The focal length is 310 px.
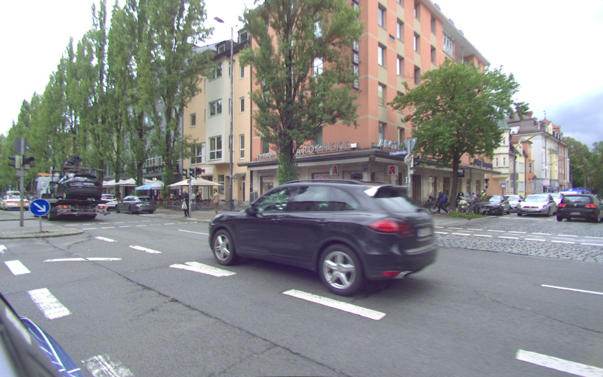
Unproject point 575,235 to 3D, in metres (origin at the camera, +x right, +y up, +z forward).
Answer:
(9.25, -1.54, 10.38)

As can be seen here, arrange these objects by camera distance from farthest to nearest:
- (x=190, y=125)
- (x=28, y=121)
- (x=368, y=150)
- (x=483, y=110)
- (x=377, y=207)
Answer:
(x=28, y=121) → (x=190, y=125) → (x=368, y=150) → (x=483, y=110) → (x=377, y=207)

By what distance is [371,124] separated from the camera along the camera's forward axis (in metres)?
22.5

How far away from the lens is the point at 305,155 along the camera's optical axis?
26275 mm

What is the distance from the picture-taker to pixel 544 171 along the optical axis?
231 feet

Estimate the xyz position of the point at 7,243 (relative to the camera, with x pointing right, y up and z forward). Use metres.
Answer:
(-8.45, -1.60, 9.14)

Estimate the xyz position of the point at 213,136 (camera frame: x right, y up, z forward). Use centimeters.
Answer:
(-902, 538, 3388)

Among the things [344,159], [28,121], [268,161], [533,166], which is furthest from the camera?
[28,121]

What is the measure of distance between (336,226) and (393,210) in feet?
2.65

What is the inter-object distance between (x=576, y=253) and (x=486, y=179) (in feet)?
129

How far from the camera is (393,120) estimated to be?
24.8m

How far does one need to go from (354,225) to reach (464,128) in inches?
620

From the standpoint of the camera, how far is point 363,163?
2256cm

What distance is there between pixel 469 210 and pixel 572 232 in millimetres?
10212

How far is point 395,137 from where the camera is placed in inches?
986

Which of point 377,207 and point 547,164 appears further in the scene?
point 547,164

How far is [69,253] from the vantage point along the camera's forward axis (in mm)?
7607

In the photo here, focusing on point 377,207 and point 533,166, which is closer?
point 377,207

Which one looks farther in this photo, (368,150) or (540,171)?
(540,171)

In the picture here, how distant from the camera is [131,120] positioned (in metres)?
41.5

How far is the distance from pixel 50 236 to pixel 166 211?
58.9 feet

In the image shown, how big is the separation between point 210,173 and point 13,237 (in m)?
26.1

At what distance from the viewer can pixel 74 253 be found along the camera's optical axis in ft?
25.1
